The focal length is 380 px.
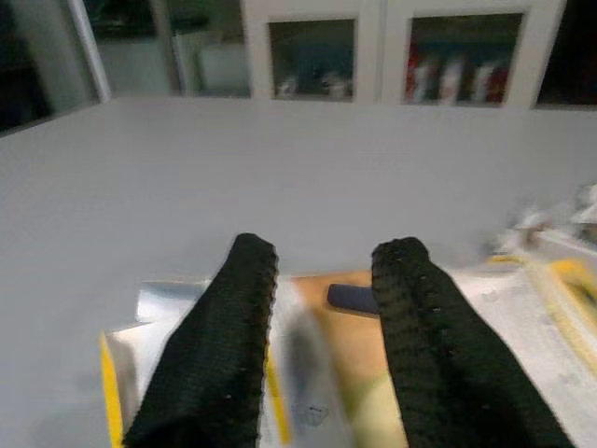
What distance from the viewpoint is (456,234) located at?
27.9 cm

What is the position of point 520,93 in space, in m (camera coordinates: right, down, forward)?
(0.492, -0.282, 0.847)

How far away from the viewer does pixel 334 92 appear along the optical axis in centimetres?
99.6

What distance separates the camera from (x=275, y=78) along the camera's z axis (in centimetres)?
101.4

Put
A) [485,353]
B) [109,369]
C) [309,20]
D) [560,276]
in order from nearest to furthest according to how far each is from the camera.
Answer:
1. [485,353]
2. [109,369]
3. [560,276]
4. [309,20]

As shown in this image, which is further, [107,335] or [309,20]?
[309,20]

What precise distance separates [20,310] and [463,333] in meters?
0.27

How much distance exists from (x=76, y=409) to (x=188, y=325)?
15.7cm

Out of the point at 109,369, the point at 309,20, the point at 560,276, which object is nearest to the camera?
the point at 109,369

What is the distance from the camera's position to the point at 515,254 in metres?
0.23

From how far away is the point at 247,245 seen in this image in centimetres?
9.3

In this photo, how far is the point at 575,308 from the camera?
0.19 metres

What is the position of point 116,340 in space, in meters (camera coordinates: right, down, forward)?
(-0.074, 0.048, 0.151)

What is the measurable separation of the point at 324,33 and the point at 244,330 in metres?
0.98

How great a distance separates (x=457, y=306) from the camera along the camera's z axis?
0.07 meters

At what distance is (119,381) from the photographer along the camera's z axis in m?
0.14

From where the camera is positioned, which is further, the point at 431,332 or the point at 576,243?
the point at 576,243

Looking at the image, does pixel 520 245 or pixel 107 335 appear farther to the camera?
pixel 520 245

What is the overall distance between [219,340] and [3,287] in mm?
268

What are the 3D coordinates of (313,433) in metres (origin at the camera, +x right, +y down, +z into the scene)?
(0.005, 0.079, 0.139)

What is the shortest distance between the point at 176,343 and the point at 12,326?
0.22 meters

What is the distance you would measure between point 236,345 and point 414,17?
3.145 ft

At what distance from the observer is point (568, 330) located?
0.18m
